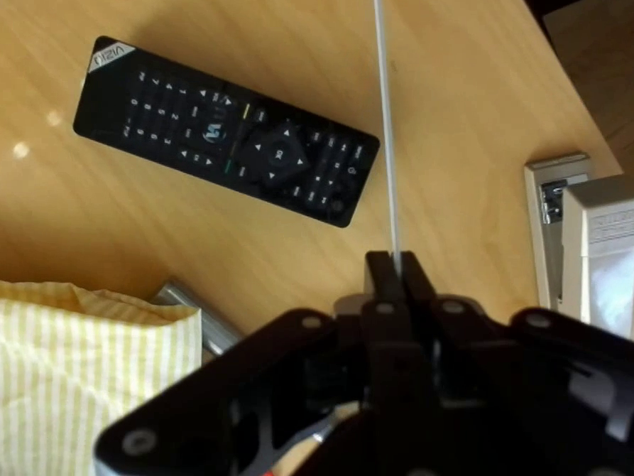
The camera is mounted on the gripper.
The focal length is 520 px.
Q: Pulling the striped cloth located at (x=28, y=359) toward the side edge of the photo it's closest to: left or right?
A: left
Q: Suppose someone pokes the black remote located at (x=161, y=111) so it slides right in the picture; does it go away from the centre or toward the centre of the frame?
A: toward the centre
